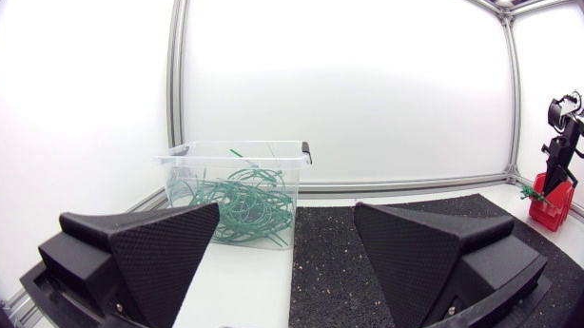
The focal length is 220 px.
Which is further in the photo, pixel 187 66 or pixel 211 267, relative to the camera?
pixel 187 66

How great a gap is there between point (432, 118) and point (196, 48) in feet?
2.58

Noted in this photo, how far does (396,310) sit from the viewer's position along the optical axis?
2.59 inches

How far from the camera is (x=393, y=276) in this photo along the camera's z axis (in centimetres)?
7.2

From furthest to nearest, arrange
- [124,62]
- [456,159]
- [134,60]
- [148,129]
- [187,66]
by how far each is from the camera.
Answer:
[456,159]
[187,66]
[148,129]
[134,60]
[124,62]

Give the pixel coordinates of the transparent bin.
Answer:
(277,147)

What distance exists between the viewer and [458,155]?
0.61 meters

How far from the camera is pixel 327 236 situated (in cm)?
39.3

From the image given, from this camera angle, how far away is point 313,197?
598 millimetres

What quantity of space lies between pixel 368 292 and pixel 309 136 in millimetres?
451

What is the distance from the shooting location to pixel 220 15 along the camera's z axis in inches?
20.74

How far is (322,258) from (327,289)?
73 millimetres

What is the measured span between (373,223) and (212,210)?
0.08 meters

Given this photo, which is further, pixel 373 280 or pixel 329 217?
pixel 329 217

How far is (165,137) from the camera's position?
56.4cm

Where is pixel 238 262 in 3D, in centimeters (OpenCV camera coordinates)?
(-9.0, 16.9, 33.2)

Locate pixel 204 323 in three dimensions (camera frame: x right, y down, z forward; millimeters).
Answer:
(-107, 203, 199)

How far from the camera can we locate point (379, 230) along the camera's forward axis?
8.7cm
